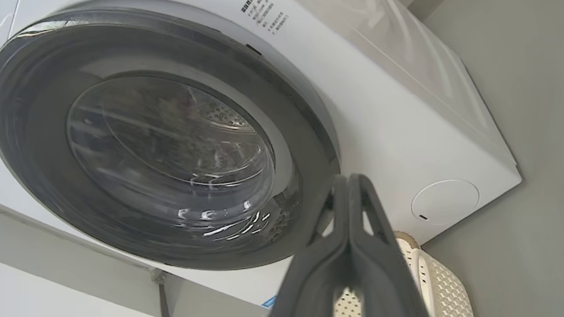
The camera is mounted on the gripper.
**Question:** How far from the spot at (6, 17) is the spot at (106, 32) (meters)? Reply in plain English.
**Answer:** Approximately 0.111 m.

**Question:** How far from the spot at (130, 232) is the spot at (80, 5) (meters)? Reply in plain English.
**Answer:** Approximately 0.310 m.

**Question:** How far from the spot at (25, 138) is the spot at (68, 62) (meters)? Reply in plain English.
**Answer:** Approximately 0.123 m.

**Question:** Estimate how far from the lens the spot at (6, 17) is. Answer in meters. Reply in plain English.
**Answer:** Roughly 0.383 m from the viewpoint.

